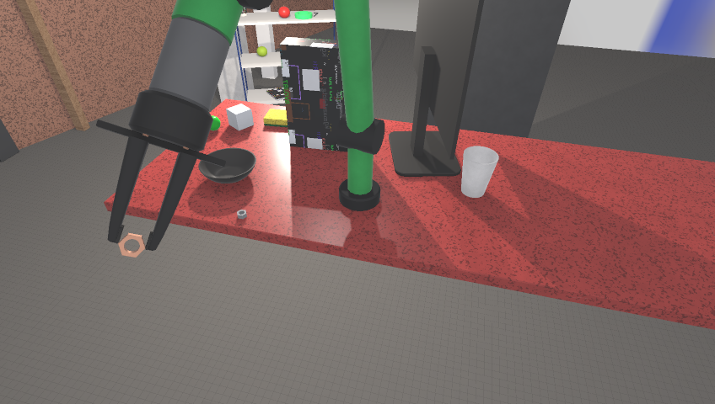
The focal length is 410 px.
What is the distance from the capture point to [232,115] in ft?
3.910

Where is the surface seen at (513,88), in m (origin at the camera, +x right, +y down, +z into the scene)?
(0.763, -0.553, 2.005)

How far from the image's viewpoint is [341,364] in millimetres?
1648

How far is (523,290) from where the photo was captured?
2.583 feet

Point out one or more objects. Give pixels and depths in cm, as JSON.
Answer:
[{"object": "monitor", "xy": [438, 87], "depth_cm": 91.0}, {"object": "cup", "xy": [477, 172], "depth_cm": 91.8}, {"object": "nut", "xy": [131, 252], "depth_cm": 37.0}, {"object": "block", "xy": [239, 117], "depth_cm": 118.7}]

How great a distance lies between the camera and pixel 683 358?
1690 millimetres

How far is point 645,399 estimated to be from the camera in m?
1.554

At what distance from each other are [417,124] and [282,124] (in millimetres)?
420

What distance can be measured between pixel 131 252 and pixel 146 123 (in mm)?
117

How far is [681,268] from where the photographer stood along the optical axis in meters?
0.805

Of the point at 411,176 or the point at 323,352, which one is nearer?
the point at 411,176

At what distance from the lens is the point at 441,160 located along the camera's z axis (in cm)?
108.0

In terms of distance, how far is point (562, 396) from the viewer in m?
1.557

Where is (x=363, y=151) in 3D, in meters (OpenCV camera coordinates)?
(0.013, -0.103, 0.847)

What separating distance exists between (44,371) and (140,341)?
0.346 metres

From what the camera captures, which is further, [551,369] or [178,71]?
[551,369]

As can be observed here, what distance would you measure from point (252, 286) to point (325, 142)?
108.5 centimetres

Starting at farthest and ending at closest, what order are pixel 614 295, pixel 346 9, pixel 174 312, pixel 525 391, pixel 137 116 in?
pixel 174 312 → pixel 525 391 → pixel 614 295 → pixel 346 9 → pixel 137 116
